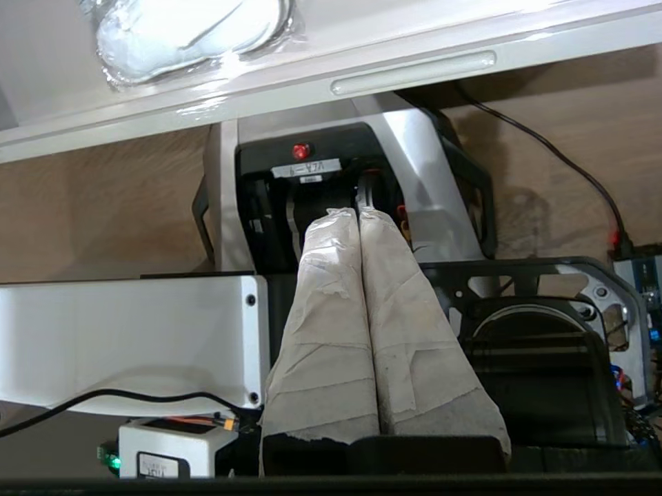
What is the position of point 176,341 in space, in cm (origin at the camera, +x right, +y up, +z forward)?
(-12.1, -7.3, 34.5)

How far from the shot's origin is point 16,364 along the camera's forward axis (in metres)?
0.25

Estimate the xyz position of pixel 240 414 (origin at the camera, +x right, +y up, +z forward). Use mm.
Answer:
(-85, -155, 412)

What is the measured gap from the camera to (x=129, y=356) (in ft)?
1.01

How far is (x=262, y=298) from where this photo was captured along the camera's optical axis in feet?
1.39

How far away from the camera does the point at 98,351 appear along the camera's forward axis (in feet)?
0.95

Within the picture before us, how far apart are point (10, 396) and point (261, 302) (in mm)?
212

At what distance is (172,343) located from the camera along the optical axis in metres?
0.34

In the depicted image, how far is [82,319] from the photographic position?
282mm

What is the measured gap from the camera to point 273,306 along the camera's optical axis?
0.44 metres

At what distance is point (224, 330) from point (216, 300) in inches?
1.15

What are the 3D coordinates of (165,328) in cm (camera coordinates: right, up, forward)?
(-12.7, -6.2, 33.6)

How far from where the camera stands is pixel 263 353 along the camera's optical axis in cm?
42.0

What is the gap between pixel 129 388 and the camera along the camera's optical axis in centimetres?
30.7
